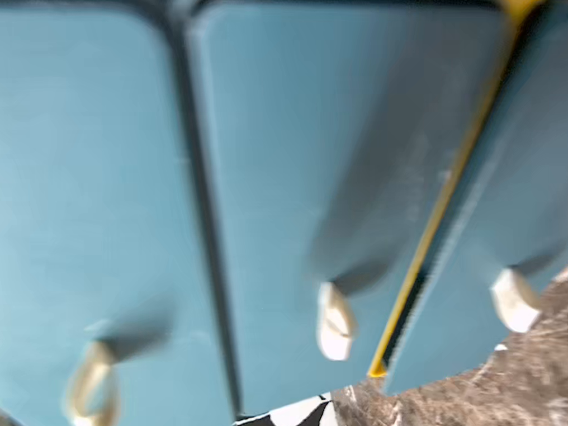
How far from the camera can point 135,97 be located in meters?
0.076

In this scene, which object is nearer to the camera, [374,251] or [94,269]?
[94,269]

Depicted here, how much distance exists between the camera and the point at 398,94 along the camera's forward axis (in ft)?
0.292

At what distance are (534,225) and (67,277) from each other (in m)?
0.146

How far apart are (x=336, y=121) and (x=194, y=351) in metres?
0.088

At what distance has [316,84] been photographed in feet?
0.274

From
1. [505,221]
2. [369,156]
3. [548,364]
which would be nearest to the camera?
[369,156]

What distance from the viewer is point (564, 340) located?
160 millimetres

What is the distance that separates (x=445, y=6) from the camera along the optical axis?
7.9 cm

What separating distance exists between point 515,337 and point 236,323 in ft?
0.517

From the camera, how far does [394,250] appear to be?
128 mm

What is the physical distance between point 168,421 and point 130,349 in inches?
2.21

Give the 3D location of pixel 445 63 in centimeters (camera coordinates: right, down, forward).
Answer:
(3.8, -3.2, 8.6)

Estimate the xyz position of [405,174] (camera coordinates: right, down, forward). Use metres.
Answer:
(0.035, -0.010, 0.105)

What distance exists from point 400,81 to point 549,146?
54 mm

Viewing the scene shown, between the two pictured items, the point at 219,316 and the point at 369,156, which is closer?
the point at 369,156

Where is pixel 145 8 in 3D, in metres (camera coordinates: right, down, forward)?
(-0.022, -0.031, 0.069)

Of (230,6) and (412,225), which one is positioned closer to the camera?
(230,6)

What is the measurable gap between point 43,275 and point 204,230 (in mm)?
38

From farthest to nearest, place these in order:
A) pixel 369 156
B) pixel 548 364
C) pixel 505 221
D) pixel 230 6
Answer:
pixel 548 364, pixel 505 221, pixel 369 156, pixel 230 6

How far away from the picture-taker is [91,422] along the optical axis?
10.5cm

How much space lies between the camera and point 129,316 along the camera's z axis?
0.370ft

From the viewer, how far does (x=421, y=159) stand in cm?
10.3
